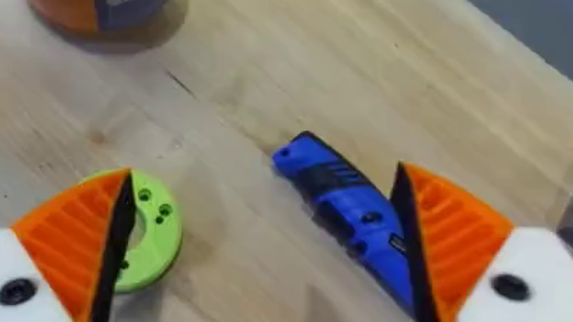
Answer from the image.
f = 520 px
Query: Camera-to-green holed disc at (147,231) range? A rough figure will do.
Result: 368mm.
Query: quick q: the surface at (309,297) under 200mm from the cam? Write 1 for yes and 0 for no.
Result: 0
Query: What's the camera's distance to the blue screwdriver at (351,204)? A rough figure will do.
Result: 402mm.
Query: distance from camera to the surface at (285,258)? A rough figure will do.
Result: 409mm.
